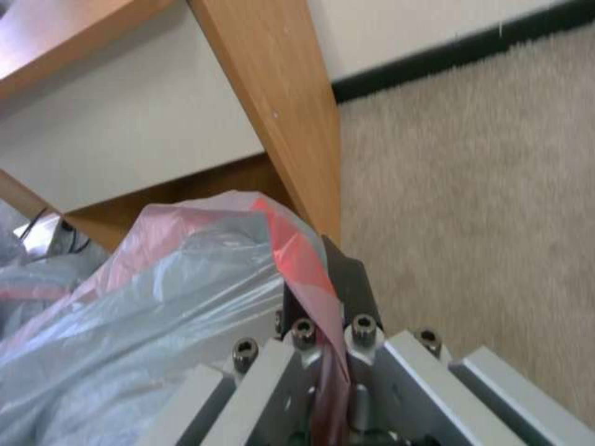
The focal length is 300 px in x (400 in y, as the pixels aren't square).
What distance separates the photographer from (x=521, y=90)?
0.605m

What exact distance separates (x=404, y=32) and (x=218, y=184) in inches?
19.56

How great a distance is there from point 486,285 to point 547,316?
83 mm

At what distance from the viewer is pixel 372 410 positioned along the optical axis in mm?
92

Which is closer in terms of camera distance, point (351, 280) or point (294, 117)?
point (351, 280)

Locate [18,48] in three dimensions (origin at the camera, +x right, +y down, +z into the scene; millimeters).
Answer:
(-295, -138, 319)

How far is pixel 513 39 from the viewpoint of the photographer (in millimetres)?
650

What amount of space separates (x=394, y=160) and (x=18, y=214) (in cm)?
128.4

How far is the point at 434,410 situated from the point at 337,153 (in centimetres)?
63.5

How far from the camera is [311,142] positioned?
506 millimetres

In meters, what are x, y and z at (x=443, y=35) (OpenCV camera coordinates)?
(0.330, -0.316, 0.677)

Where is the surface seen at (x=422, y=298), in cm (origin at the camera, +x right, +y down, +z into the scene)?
(21.4, 9.8, 51.5)

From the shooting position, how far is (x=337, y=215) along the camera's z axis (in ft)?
2.024

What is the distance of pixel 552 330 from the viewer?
1.437 feet

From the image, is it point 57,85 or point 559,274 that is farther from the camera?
point 559,274

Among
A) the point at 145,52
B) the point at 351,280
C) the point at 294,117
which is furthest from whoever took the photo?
the point at 294,117

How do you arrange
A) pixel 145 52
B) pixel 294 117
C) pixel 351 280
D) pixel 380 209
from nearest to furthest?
pixel 351 280, pixel 145 52, pixel 294 117, pixel 380 209

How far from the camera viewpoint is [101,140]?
14.95 inches

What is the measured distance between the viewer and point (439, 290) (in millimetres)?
511

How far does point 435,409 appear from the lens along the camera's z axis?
0.212 ft

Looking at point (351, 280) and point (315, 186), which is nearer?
point (351, 280)

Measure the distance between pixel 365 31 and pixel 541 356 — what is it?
56.8 centimetres

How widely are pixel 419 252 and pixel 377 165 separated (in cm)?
17.8
